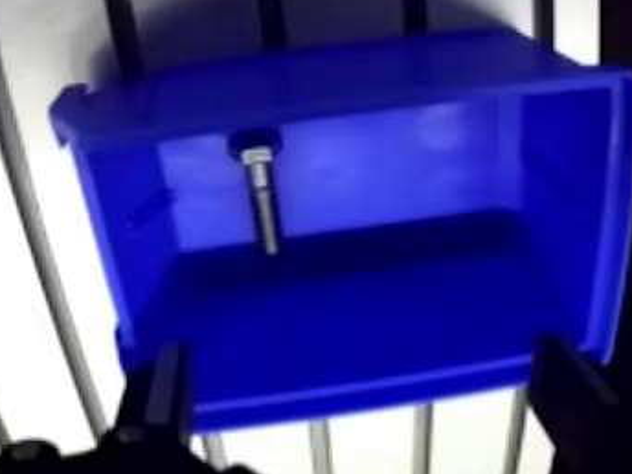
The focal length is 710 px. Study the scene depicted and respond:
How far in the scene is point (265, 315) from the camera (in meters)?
0.252

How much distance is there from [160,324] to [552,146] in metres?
0.152

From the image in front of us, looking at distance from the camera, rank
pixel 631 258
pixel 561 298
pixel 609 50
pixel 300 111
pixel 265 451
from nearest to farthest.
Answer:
1. pixel 300 111
2. pixel 561 298
3. pixel 265 451
4. pixel 609 50
5. pixel 631 258

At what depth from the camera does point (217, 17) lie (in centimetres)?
23.0

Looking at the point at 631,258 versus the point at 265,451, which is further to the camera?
the point at 631,258

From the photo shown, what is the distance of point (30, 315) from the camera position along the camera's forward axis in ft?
0.894

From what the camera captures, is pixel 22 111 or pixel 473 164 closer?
pixel 22 111

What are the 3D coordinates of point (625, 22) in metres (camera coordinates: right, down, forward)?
(0.568, -0.389, 1.153)

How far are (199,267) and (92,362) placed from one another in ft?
0.227

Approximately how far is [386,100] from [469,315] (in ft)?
0.314

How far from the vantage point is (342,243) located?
0.273 metres

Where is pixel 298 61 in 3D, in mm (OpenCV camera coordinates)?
(-5, -55, 218)

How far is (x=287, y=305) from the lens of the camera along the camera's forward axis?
0.256 metres

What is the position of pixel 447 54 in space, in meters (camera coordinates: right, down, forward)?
(0.041, -0.057, 0.211)

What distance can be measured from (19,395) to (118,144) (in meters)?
0.172

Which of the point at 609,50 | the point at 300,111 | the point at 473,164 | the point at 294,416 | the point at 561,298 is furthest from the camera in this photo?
the point at 609,50

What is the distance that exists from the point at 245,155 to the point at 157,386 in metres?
0.112

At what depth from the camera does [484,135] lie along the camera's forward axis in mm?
261

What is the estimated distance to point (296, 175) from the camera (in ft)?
0.848

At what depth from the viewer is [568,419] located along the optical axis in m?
0.149

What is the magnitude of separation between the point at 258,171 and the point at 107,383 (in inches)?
4.85

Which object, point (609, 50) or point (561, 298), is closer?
point (561, 298)

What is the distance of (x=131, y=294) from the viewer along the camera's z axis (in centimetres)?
23.9
